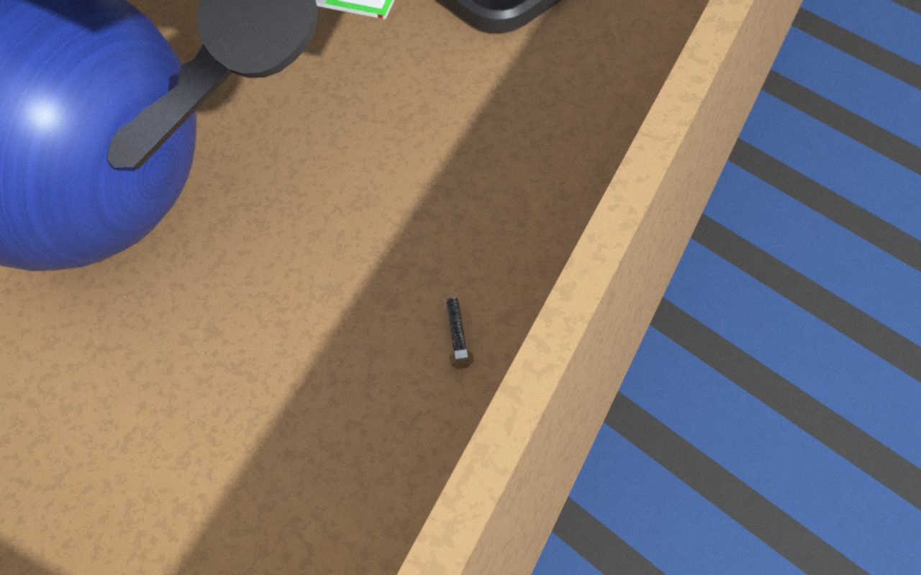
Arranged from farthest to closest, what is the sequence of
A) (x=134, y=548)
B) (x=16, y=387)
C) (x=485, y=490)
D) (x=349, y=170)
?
(x=349, y=170), (x=16, y=387), (x=134, y=548), (x=485, y=490)

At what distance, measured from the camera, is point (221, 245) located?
23.4cm

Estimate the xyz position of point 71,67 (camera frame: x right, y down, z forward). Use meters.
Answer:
(-0.076, -0.043, 0.186)

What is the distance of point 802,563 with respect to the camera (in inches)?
7.46

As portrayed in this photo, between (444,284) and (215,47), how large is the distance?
74mm

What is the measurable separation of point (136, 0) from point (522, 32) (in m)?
0.116

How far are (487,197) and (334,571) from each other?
0.098 m

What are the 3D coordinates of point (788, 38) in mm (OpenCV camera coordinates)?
(92, -70, 267)

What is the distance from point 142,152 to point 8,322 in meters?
0.067

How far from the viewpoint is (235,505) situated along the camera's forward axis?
0.198m

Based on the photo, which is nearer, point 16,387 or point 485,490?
point 485,490

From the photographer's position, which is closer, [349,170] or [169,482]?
[169,482]

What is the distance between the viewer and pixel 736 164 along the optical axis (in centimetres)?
24.4

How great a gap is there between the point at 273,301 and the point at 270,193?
3.3 centimetres

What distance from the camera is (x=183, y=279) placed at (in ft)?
0.752

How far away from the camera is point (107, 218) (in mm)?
199

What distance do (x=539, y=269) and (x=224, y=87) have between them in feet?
0.343

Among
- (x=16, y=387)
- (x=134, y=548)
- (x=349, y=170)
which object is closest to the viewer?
(x=134, y=548)

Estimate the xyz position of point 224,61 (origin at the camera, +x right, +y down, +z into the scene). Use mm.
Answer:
(-46, -44, 187)

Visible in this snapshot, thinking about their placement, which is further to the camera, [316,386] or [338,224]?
[338,224]

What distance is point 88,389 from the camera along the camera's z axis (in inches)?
8.44

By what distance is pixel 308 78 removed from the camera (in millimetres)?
263

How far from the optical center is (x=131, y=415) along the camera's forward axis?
21.0cm
